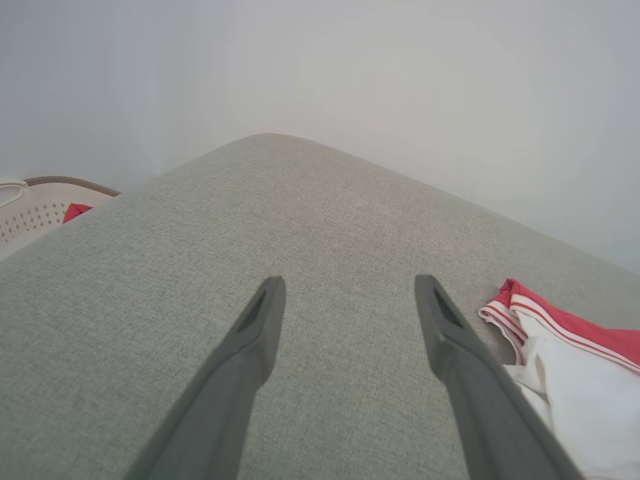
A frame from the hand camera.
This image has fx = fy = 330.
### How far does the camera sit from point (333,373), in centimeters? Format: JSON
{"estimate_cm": 21.1}

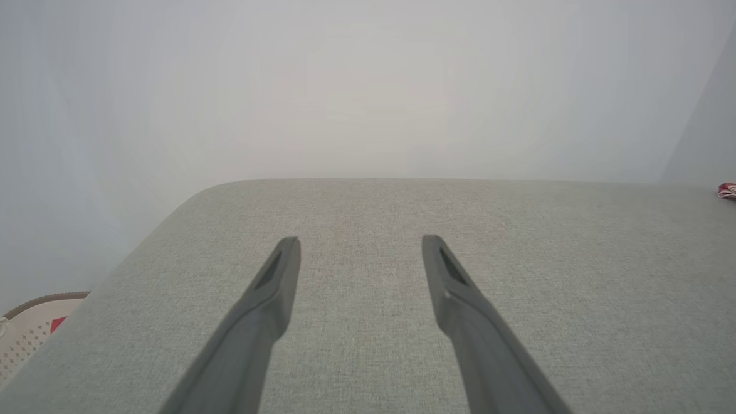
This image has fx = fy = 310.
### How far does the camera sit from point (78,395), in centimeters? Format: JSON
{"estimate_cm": 21.3}

